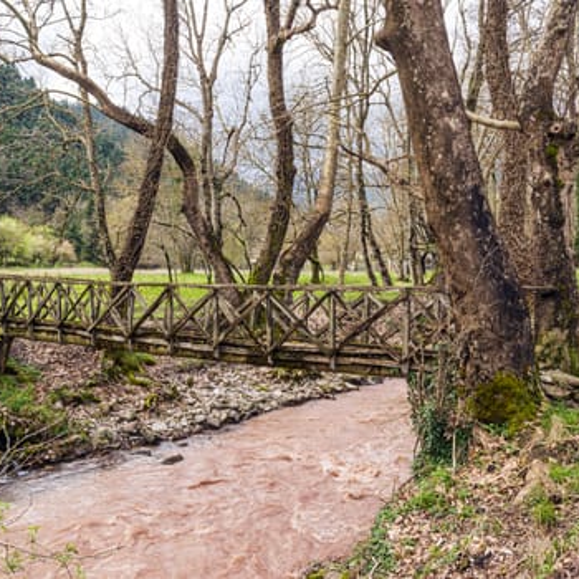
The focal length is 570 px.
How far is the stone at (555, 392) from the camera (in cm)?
619.9
